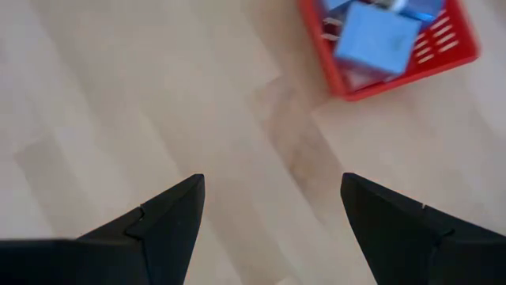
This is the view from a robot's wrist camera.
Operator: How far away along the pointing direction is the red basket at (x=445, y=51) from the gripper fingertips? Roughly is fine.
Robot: 14 cm
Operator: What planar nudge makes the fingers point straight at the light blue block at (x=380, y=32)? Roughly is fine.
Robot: 9 cm right, 7 cm up
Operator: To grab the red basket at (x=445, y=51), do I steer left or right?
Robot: right
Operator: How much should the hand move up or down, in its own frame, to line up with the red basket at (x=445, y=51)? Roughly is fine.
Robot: 5 cm up
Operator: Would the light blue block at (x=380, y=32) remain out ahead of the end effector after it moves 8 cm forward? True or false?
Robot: true
